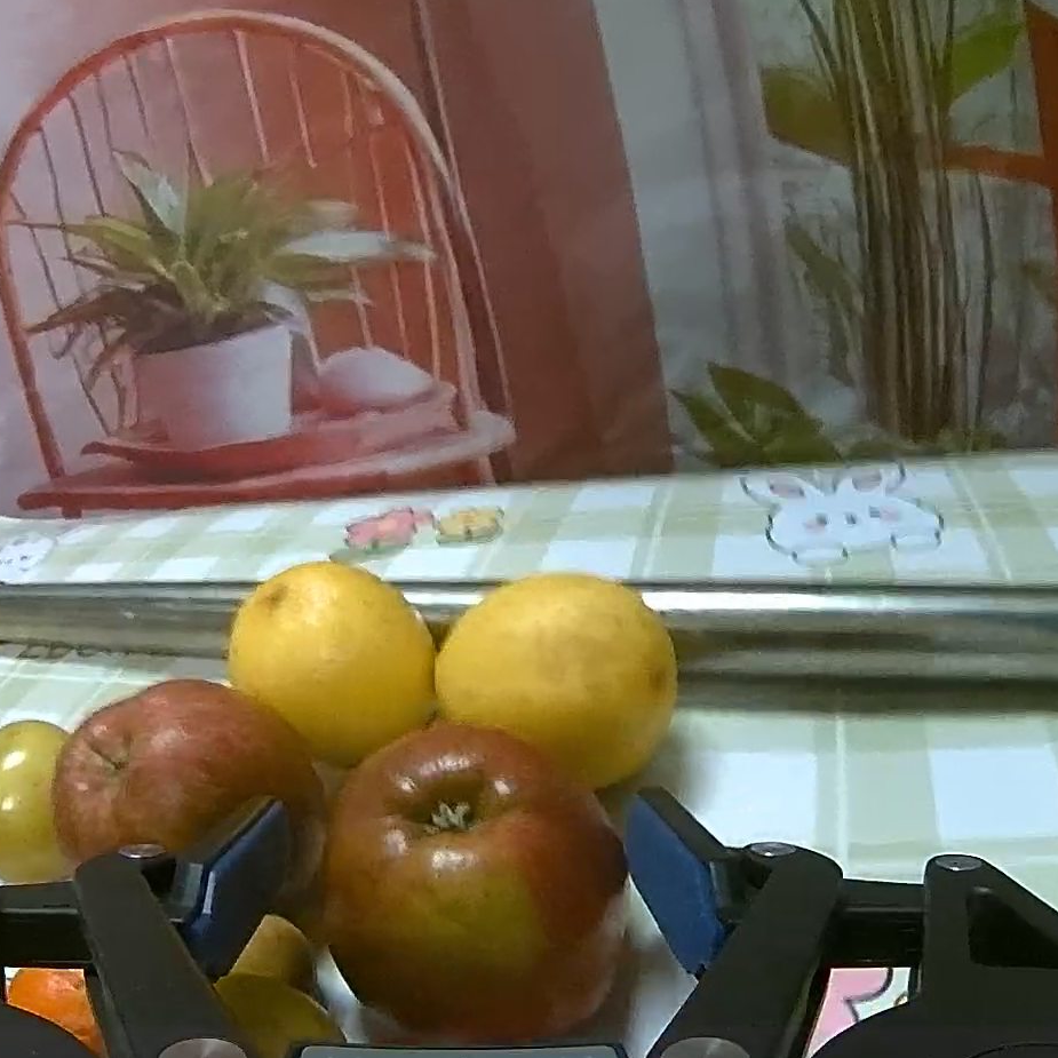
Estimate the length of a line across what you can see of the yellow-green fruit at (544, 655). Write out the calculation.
Real size ≈ 5.7 cm
Edges: (463, 616), (670, 717)
Apparent size = √((670 - 463)² + (717 - 616)²) = 230 px
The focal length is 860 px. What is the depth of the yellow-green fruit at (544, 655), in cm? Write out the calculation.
Depth = focal length · real size / apparent size = 860 · 5.7 / 230 = 21.3 cm
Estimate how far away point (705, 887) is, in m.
0.100
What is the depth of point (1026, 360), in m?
0.465
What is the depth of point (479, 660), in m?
0.205
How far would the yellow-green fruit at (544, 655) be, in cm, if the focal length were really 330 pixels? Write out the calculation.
Depth = focal length · real size / apparent size = 330 · 5.7 / 230 = 8.2 cm
